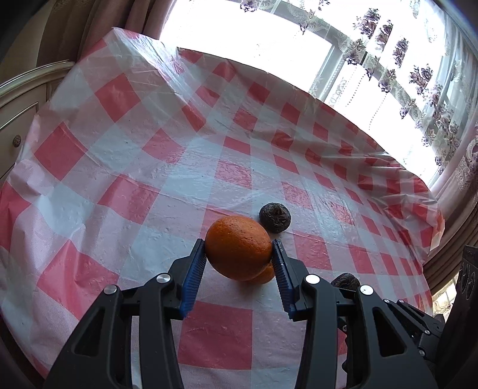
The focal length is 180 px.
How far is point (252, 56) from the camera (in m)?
0.45
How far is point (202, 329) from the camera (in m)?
0.11
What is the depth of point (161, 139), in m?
0.26
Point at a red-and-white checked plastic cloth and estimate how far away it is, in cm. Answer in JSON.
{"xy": [151, 142], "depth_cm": 24.0}
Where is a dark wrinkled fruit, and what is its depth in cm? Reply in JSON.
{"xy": [274, 216], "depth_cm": 20.8}
